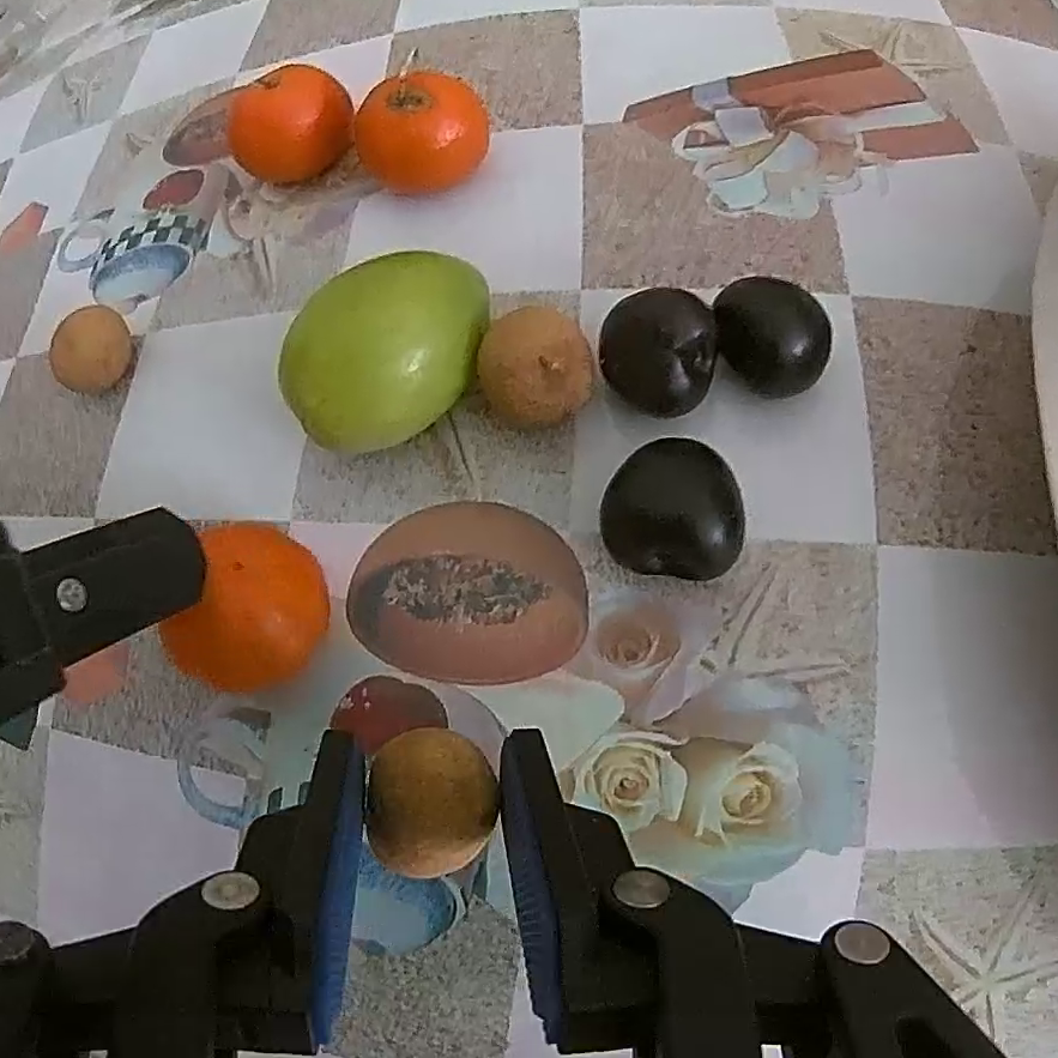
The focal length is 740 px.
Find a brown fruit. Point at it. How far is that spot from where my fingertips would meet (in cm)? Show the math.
Where the fingertips would meet: pixel (428, 766), depth ≈ 12.9 cm
Brown fruit: pixel (536, 358), depth ≈ 14.1 cm
Ahead = object depth − fingertip depth = 14.1 − 12.9 = 1.2 cm
Right of the fingertips ≈ 2.2 cm
Down from the fingertips ≈ -7.7 cm
Total distance = √(ahead² + right² + down²) = √(1.2² + 2.2² + (-7.7)²) = 8.1 cm
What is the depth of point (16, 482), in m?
0.21
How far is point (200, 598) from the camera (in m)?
0.13
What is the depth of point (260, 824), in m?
0.10
